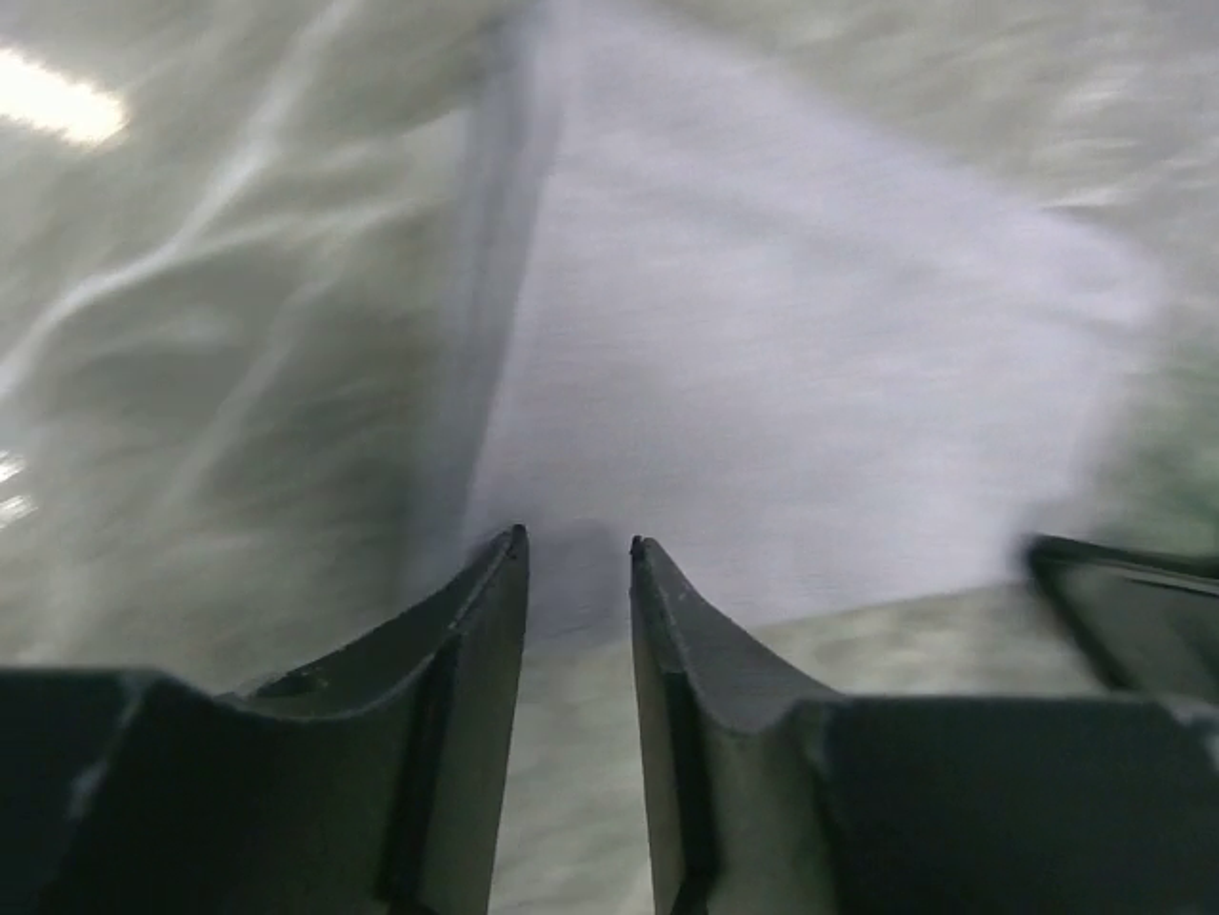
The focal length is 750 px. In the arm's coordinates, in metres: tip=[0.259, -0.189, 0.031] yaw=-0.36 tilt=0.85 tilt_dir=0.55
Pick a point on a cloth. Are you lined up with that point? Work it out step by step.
Cloth: at (762, 382)
Where the gripper would land, going straight down: (520, 519)
Error right in the image: about 0.071 m
Error up in the image: about 0.027 m
Image right, in the arm's axes = (cos(yaw), sin(yaw)) = (cos(-0.36), sin(-0.36)) = (0.936, -0.352)
Image up, in the arm's axes = (-sin(yaw), cos(yaw)) = (0.352, 0.936)
Move = error right * image right + error up * image up = 0.071 * (0.936, -0.352) + 0.027 * (0.352, 0.936) = (0.076, 0.000) m
Goal = tip + move = (0.259, -0.189) + (0.076, 0.000) = (0.335, -0.189) m
Length of the move = sqrt(0.076^2 + 0.000^2) = 0.076 m
Lined up (within 0.02 m)? 0.076 >= 0.02, so no
